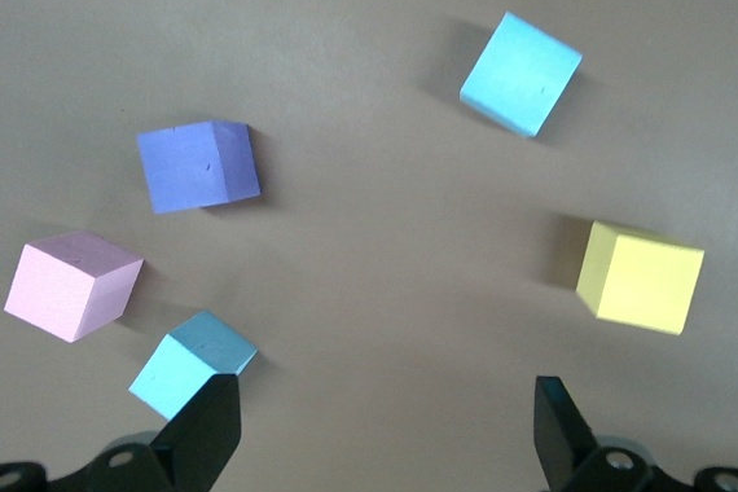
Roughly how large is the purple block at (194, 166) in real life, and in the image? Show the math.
Actual span ≈ 8.1 cm
Opposite edges: (145, 176), (253, 155)
Span in pixels = √((253 - 145)² + (176 - 155)²) = 110 px
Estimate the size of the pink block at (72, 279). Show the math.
Actual span ≈ 8.6 cm
Opposite edges: (48, 331), (95, 234)
Span in pixels = √((95 - 48)² + (331 - 234)²) = 108 px
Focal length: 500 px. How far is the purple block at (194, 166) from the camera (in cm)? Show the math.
Distance from the camera = focal length × actual span / span in pixels = 500 × 8.1 / 110 = 36.8 cm
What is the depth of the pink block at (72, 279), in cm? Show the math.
Distance from the camera = focal length × actual span / span in pixels = 500 × 8.6 / 108 = 39.8 cm
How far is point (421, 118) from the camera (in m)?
0.405
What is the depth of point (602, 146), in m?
0.396
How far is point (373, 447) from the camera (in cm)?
44.9
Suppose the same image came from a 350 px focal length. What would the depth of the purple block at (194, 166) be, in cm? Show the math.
Distance from the camera = focal length × actual span / span in pixels = 350 × 8.1 / 110 = 25.8 cm
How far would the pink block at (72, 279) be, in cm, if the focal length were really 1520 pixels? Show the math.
Distance from the camera = focal length × actual span / span in pixels = 1520 × 8.6 / 108 = 121.0 cm
